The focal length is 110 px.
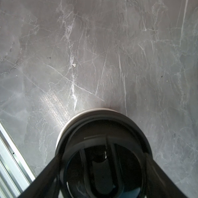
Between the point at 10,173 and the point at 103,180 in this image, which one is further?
the point at 10,173

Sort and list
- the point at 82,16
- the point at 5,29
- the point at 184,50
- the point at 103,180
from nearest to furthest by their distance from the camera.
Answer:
the point at 103,180
the point at 184,50
the point at 82,16
the point at 5,29

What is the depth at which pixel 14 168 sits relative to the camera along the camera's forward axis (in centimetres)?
24.9

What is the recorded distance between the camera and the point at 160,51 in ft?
0.674

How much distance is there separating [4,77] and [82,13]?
0.682 ft

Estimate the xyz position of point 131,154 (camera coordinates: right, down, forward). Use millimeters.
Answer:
(25, 39, 84)

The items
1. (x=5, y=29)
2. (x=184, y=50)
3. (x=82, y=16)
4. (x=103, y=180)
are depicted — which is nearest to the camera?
(x=103, y=180)

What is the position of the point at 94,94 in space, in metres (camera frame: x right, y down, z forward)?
(-0.008, -0.008, 0.223)

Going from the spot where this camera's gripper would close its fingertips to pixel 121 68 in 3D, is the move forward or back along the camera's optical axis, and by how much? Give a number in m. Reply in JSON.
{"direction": "forward", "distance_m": 0.119}

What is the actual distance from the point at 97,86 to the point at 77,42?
91mm

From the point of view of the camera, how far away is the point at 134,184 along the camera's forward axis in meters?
0.085

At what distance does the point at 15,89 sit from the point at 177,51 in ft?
1.101

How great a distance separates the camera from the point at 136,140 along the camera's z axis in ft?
0.301

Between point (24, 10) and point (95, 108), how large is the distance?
9.57 inches

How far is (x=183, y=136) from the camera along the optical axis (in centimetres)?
20.6

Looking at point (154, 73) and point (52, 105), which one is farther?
point (52, 105)

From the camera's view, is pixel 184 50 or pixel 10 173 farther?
pixel 10 173

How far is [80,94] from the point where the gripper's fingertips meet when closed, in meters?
0.148

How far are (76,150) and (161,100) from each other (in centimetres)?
18.9

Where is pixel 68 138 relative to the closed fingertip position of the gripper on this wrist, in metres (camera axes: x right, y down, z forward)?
(-0.028, -0.017, 0.001)

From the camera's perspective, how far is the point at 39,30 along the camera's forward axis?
232 millimetres

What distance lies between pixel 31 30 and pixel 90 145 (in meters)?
0.264

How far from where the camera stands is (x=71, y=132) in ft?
0.315

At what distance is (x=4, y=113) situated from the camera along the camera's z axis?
9.73 inches

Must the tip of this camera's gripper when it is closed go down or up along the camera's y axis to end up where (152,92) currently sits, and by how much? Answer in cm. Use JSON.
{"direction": "up", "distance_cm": 6.0}

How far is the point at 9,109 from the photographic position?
0.245m

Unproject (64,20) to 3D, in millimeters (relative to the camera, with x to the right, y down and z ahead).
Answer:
(-69, -150, 225)
